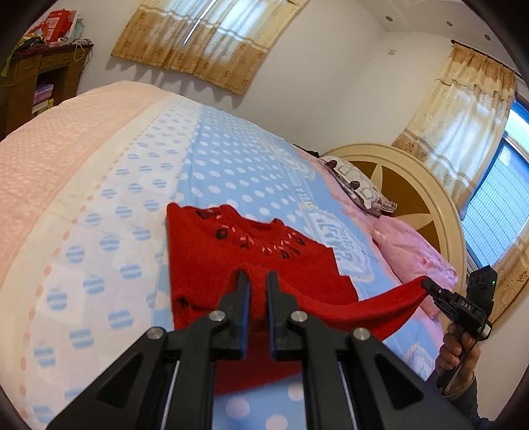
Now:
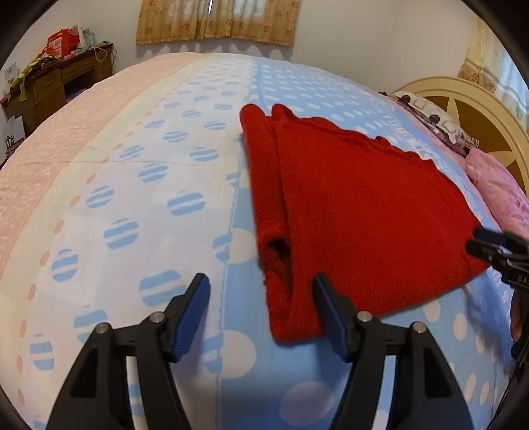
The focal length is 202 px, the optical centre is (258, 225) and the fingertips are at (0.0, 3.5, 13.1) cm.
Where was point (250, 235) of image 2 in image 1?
[166, 295]
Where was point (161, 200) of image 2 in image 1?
[116, 266]
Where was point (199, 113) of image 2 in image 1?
[141, 189]
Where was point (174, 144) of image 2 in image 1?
[122, 220]
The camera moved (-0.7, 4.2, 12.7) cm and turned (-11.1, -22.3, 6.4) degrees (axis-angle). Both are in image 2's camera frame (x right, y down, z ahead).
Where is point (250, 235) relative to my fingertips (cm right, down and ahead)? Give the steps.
Match in image 1: (166, 295)
Lens distortion: too large to triangulate
Depth by eye ≈ 14.3 cm
Right of the camera = (x - centre x) * depth / focal length = (250 - 258) * 14.3 / 202 = -0.6 cm
Down from the camera = (y - centre y) * depth / focal length = (235 - 225) * 14.3 / 202 = 0.7 cm
From the fingertips = (right, down, depth) - fingertips = (-0.6, 0.7, 14.3) - (0.0, 3.5, 13.1) = (-0.6, -2.8, 1.2) cm
Between the fingers? no
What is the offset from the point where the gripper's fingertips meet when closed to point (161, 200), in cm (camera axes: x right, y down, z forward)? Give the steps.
Match in image 1: (116, 266)
Lens distortion: too large to triangulate
Depth by eye ≈ 14.9 cm
Right of the camera ≈ -7.9 cm
Down from the camera ≈ -2.0 cm
From the fingertips = (right, down, depth) - fingertips = (-7.9, -2.0, 14.9) - (0.0, 3.5, 13.1) = (-7.9, -5.5, 1.8) cm
Between the fingers? no
